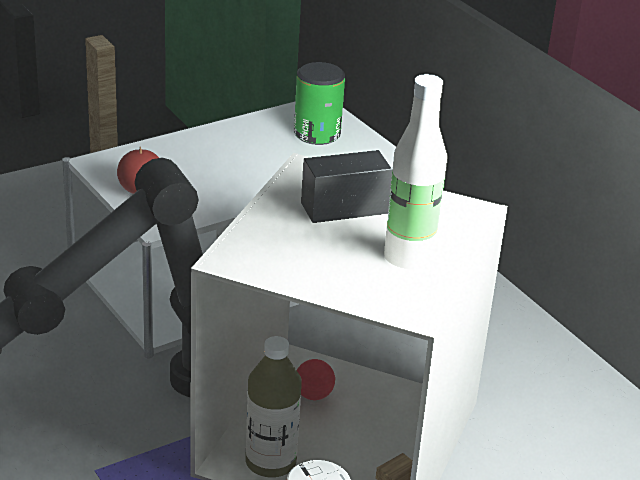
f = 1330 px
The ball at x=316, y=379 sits 180 cm from the camera.
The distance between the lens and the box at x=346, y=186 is 161 cm.
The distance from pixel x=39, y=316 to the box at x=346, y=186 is 42 cm.
